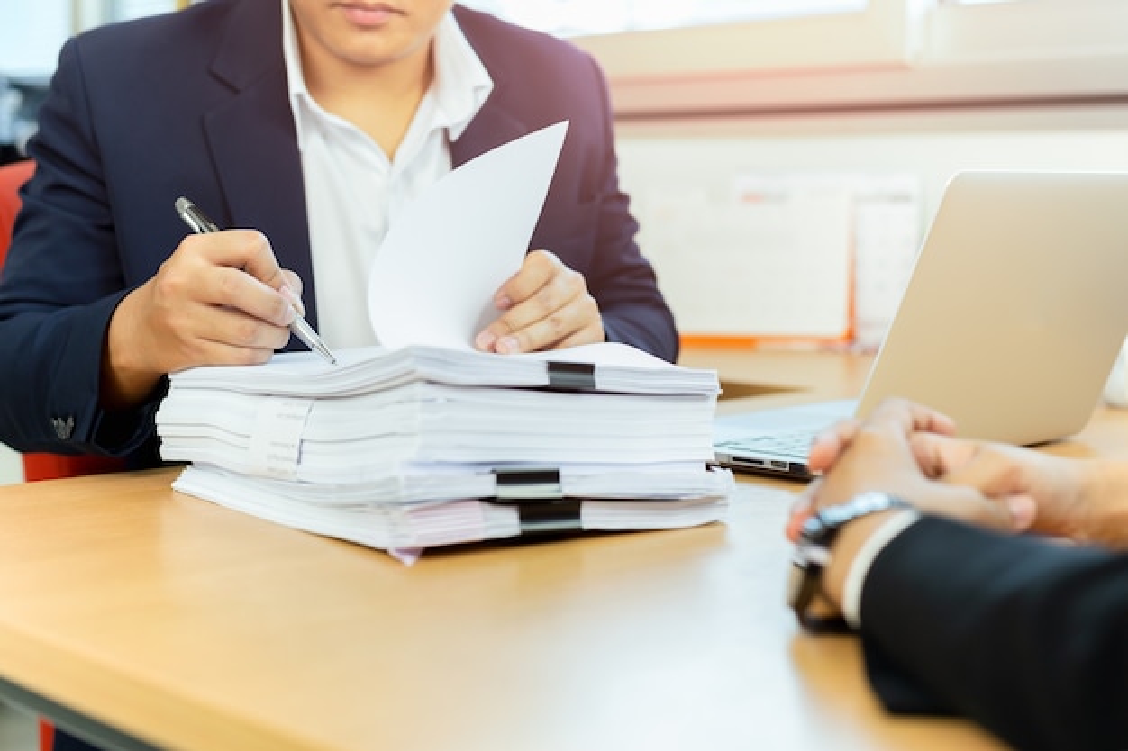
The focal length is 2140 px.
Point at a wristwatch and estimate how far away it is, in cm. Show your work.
Position in the image: (820, 555)
Endpoints: (799, 622), (858, 494)
Apparent span = √((858 - 799)² + (622 - 494)²) = 141 px
Real span ≈ 6.2 cm
Depth = focal length × real span / apparent span = 2140 × 6.2 / 141 = 94.1 cm
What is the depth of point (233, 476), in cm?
115.7
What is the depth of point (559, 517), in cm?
107.7
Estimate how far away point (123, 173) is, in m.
1.484
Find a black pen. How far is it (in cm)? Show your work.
Position in the image: (298, 321)
Endpoints: (177, 199), (336, 362)
Apparent span = √((336 - 177)² + (362 - 199)²) = 228 px
Real span ≈ 13.6 cm
Depth = focal length × real span / apparent span = 2140 × 13.6 / 228 = 127.6 cm
